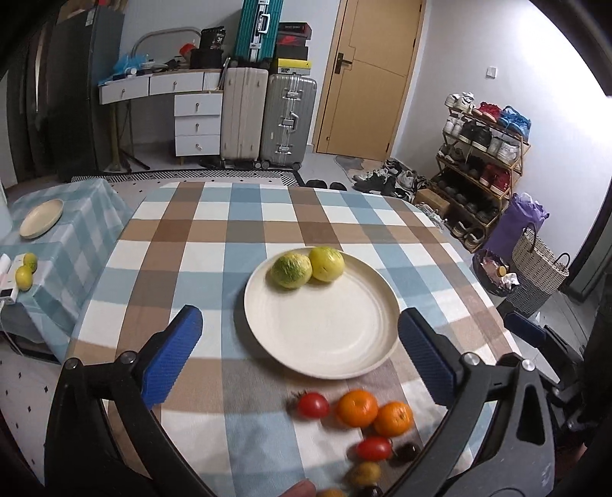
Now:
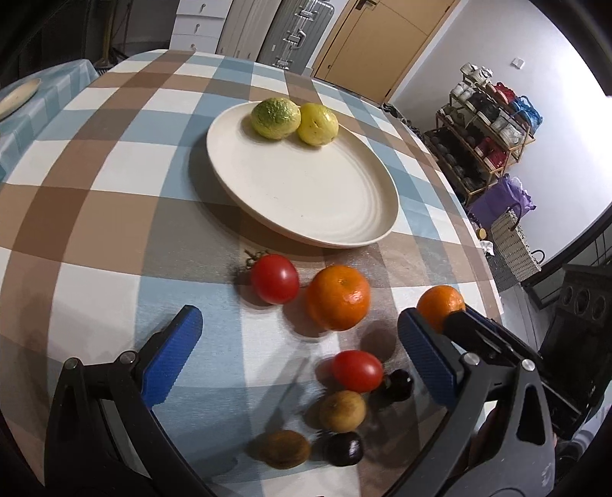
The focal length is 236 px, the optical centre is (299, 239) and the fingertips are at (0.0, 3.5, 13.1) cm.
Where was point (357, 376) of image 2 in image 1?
[373, 453]
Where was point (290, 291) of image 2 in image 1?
[323, 412]
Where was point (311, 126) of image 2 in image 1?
[321, 272]
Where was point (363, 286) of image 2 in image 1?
[370, 401]
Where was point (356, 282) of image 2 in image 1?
[364, 401]
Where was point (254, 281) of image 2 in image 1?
[299, 409]
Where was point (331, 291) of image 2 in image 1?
[349, 410]
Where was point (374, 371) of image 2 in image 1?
[385, 448]
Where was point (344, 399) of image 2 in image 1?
[363, 467]
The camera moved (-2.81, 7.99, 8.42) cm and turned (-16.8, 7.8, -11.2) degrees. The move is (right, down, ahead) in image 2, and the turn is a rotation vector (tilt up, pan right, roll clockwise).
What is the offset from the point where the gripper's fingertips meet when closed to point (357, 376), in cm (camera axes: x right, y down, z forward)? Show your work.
Match in image 1: (373, 453)
Lens distortion: too large to triangulate
Depth by eye ≈ 13.1 cm
Right of the camera ≈ 3.7 cm
Down from the camera ≈ 8.9 cm
From the fingertips = (right, down, depth) - fingertips = (3.7, 8.9, 13.1) - (0.0, 3.5, 13.1) = (3.7, 5.4, 0.0) cm
Between the fingers? no
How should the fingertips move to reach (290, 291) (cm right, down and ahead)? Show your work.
Match in image 1: (323, 412)
Lens distortion: too large to triangulate
Depth by eye ≈ 15.2 cm
Right of the camera = (x - centre x) * depth / focal length = (290 - 299) * 15.2 / 236 = -0.6 cm
Down from the camera = (y - centre y) * depth / focal length = (291 - 239) * 15.2 / 236 = 3.3 cm
From the fingertips = (right, down, depth) - fingertips = (-0.6, 3.3, 15.2) - (0.0, 3.5, 13.1) = (-0.6, -0.2, 2.1) cm
Between the fingers? no
